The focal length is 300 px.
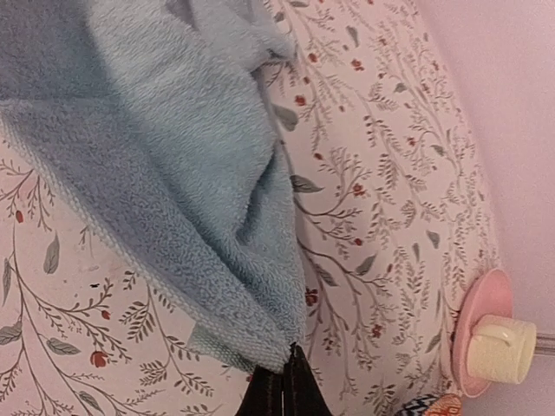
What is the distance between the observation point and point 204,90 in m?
0.169

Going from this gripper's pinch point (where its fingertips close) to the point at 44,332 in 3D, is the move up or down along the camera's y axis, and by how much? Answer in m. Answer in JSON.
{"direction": "down", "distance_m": 0.030}

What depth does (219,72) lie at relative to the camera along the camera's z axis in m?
0.176

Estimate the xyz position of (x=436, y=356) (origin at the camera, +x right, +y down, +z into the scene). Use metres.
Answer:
(0.199, 0.190, 0.303)

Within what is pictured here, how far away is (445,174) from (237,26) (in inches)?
12.00

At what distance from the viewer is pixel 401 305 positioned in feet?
0.915

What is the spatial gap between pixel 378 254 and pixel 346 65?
0.197 metres

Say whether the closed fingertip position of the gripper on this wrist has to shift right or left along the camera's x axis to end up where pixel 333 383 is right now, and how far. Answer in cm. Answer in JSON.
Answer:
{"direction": "right", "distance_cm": 4.8}

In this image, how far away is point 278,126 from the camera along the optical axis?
23.5 cm

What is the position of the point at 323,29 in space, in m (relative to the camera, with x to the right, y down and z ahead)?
(0.047, -0.189, 0.277)

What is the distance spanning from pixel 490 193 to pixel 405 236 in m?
0.263

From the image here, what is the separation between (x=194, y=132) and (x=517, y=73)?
0.469m

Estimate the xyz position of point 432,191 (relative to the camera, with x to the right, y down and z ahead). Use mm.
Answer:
(185, -17, 324)

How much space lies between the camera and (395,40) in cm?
33.8

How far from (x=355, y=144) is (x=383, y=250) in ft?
0.350

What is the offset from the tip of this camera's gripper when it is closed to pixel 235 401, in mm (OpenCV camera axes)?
(-34, 97, 96)

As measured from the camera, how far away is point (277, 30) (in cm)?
24.6

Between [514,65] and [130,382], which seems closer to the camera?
[130,382]

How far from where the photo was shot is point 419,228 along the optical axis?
11.94 inches

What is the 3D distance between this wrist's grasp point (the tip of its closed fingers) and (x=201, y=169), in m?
0.113

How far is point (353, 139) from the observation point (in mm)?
272

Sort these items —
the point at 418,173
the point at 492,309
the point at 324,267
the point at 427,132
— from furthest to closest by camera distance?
the point at 492,309 → the point at 427,132 → the point at 418,173 → the point at 324,267

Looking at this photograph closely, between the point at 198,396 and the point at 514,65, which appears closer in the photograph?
the point at 198,396

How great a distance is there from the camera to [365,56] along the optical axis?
301 mm

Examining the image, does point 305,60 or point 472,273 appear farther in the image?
point 472,273

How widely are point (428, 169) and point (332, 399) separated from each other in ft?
0.909

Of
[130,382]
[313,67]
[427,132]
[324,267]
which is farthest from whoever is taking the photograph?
[427,132]
